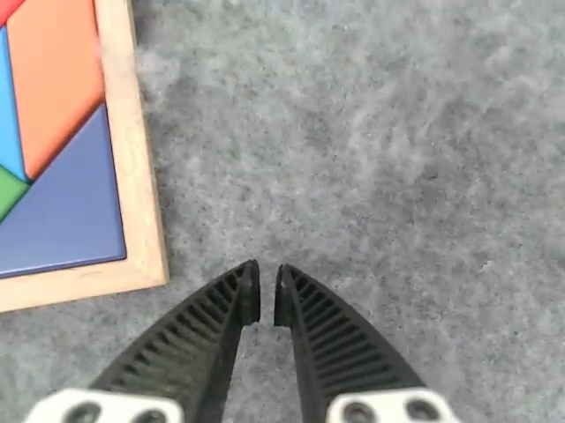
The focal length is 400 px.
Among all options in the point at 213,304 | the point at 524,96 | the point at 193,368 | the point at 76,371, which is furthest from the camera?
the point at 524,96

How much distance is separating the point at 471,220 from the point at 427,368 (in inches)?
2.16

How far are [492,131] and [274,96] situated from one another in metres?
0.082

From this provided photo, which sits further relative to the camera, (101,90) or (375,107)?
(375,107)

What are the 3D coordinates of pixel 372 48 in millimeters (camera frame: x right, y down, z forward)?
(34, -57, 146)

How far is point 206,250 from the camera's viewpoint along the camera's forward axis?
13.3 centimetres

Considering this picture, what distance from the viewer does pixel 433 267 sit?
143 millimetres

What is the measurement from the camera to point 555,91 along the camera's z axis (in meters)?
0.153

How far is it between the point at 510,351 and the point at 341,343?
8.9 centimetres

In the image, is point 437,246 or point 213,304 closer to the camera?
point 213,304

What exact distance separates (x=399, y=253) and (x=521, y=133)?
2.59 inches

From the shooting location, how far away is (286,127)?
14.0 cm

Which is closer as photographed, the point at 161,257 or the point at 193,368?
the point at 193,368

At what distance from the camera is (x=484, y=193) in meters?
0.147

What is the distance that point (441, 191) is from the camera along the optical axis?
145mm

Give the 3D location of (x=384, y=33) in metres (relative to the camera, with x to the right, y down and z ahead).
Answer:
(0.039, -0.063, 0.147)

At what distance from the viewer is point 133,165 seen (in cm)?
12.3

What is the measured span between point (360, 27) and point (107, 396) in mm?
137

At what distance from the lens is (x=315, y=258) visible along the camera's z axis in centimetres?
13.8

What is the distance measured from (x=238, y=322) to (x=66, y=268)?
0.177 ft

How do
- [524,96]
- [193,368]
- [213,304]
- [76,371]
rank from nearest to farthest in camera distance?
[193,368] → [213,304] → [76,371] → [524,96]

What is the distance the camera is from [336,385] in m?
0.080

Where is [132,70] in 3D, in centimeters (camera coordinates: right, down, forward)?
(-4.6, -4.3, 12.6)
